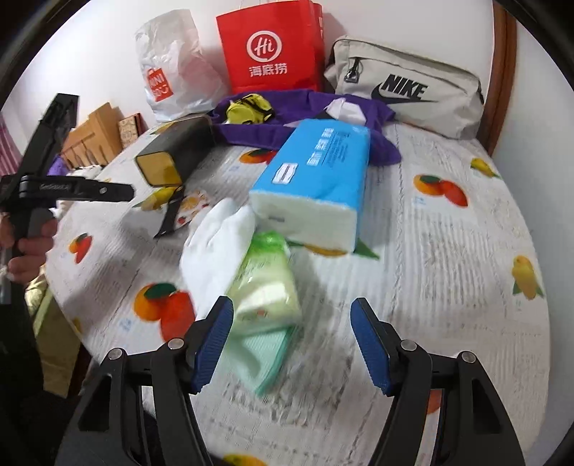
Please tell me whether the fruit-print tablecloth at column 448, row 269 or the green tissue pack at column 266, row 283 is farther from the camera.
the fruit-print tablecloth
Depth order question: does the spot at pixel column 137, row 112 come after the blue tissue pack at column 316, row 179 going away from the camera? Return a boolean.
true
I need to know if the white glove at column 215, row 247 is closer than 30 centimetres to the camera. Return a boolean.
true
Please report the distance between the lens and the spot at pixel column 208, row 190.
26.9 centimetres
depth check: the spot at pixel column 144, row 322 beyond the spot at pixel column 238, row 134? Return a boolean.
false
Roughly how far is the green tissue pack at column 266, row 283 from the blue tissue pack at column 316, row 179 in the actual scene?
8.8 centimetres
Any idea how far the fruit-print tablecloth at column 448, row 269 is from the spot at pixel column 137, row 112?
114.5 centimetres
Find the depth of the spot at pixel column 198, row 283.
16.0 centimetres
